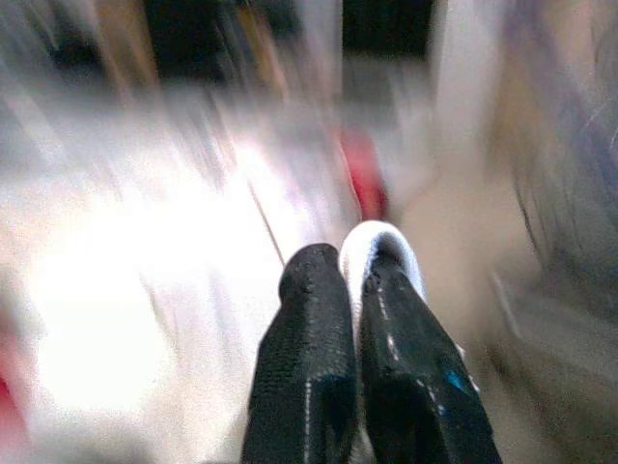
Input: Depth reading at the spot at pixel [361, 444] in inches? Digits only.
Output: 2.6
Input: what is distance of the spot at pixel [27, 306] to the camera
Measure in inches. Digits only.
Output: 13.5
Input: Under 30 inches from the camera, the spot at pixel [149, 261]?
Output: Yes.
